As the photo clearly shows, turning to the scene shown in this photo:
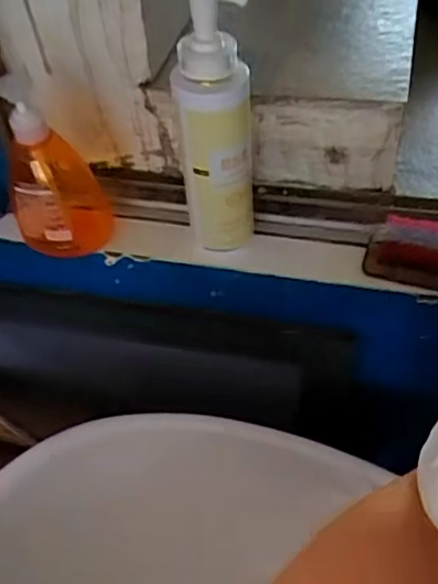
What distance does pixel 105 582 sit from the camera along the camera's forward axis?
2.065 feet

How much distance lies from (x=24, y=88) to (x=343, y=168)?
336mm

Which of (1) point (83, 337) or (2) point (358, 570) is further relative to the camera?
(1) point (83, 337)

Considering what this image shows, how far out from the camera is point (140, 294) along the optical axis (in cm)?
66.4

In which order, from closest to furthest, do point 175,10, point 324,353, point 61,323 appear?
point 175,10, point 324,353, point 61,323

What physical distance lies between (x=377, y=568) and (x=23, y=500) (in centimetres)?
39.4

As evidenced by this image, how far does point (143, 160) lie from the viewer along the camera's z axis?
697mm

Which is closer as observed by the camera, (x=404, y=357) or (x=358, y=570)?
(x=358, y=570)

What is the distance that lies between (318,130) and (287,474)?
35.0cm

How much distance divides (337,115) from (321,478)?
1.185 feet

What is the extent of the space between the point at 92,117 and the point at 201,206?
196 mm

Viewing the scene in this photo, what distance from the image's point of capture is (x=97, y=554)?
0.631 meters

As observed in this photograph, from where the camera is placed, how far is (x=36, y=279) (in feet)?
2.276

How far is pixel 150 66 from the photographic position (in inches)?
24.31

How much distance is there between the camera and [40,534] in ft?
2.002

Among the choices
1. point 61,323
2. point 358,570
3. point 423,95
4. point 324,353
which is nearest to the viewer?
point 358,570

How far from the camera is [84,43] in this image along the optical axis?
609mm

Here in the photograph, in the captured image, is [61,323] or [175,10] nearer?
[175,10]

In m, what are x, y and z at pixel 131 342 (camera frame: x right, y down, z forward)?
(-0.099, 0.058, 0.705)

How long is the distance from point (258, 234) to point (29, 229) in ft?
0.745

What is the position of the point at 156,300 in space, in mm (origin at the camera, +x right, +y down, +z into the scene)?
(-67, 9, 666)

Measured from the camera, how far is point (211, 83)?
49.4 cm

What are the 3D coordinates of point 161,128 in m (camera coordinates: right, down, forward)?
(-0.060, -0.171, 0.661)
